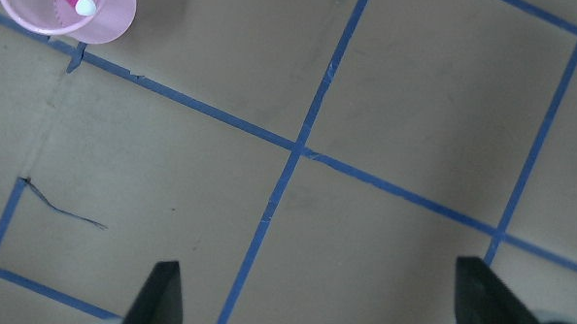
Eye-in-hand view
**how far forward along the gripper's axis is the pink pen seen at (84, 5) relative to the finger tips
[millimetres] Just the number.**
200

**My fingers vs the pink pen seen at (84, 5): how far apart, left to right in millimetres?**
left: 164

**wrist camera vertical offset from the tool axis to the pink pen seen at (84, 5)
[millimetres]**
up: 114

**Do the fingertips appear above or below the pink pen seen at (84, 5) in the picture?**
below

